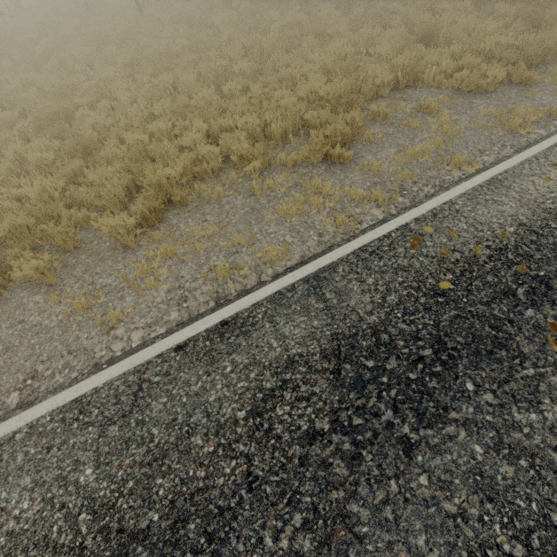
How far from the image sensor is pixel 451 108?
21.2ft

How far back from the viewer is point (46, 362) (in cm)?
357

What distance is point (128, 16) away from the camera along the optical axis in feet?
48.1

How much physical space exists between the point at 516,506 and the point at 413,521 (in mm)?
790

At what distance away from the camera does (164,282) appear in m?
4.17

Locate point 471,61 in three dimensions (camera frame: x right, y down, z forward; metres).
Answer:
(4.73, -5.31, 7.02)

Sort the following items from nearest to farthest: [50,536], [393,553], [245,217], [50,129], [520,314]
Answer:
[393,553] < [50,536] < [520,314] < [245,217] < [50,129]

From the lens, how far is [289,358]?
308 cm

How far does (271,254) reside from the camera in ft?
13.7

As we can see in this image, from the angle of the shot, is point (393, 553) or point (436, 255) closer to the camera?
point (393, 553)

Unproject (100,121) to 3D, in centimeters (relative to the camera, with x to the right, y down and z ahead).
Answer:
(-446, -394, 712)

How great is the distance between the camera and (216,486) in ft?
7.96

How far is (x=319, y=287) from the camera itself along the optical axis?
143 inches

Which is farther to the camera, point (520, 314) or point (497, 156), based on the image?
point (497, 156)

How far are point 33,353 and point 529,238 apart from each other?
21.8 feet

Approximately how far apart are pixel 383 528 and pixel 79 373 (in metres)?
3.51

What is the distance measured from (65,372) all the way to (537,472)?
15.9 ft

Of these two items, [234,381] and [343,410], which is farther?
[234,381]

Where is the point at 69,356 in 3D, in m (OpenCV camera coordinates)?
(-2.64, 0.98, 3.57)

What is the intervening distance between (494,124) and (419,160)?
1895 millimetres

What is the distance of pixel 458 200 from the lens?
14.4ft

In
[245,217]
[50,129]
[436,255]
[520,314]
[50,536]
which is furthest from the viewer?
[50,129]

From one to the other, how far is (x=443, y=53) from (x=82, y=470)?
11.5 metres
